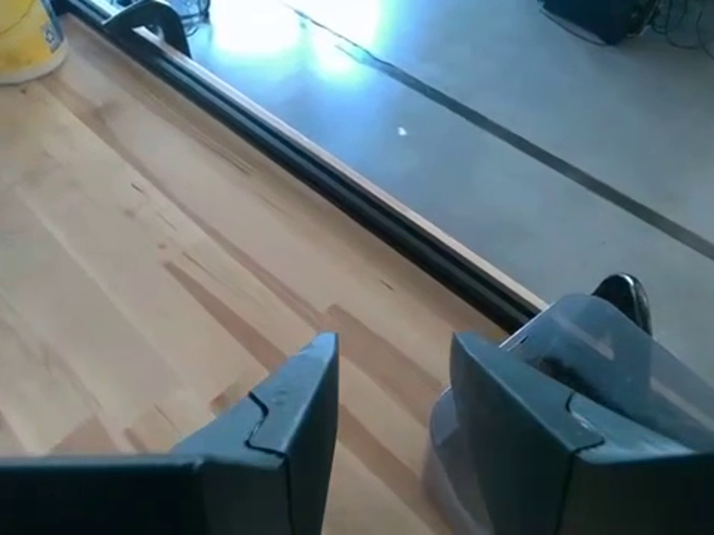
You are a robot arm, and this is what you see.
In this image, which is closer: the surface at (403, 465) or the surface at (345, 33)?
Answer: surface at (403, 465)
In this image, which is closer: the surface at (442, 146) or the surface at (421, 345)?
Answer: surface at (421, 345)
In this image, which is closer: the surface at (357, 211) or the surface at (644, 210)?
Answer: surface at (357, 211)
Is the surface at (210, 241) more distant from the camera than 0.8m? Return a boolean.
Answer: false
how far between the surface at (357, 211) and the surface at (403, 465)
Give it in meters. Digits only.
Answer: 0.205
